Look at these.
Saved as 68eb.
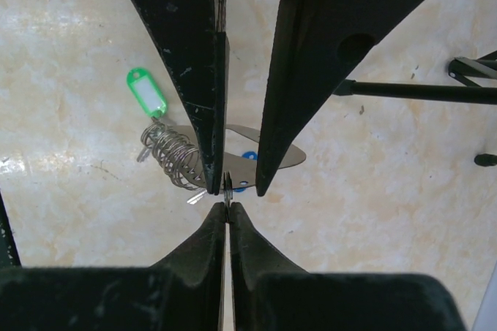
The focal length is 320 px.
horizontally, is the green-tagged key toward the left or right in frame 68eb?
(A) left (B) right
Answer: A
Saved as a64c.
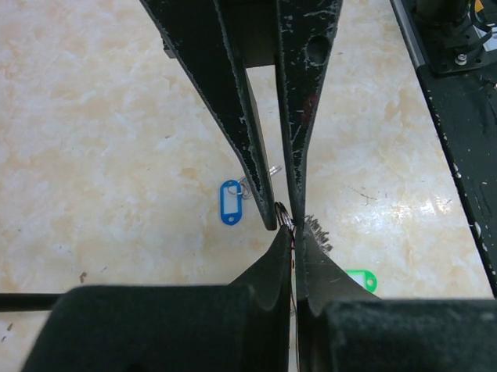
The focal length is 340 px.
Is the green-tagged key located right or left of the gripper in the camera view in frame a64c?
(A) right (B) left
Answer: A
